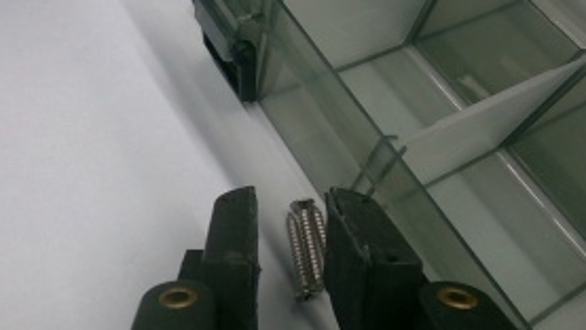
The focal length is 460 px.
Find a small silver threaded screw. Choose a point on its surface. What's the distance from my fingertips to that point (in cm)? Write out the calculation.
Where the fingertips would meet: at (289, 233), depth ≈ 11.2 cm
Small silver threaded screw: at (307, 244), depth ≈ 11.9 cm
Forward = object depth − fingertip depth = 11.9 − 11.2 = 0.7 cm
Right of the fingertips ≈ 0.5 cm
Down from the fingertips ≈ 0.3 cm
Straight-line distance = √(forward² + right² + down²) = √(0.7² + 0.5² + 0.3²) = 0.9 cm
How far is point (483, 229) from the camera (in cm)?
13.3
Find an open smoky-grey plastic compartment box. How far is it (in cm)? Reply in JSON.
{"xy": [483, 113], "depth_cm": 10.2}
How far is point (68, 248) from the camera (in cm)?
11.8
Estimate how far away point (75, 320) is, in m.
0.110
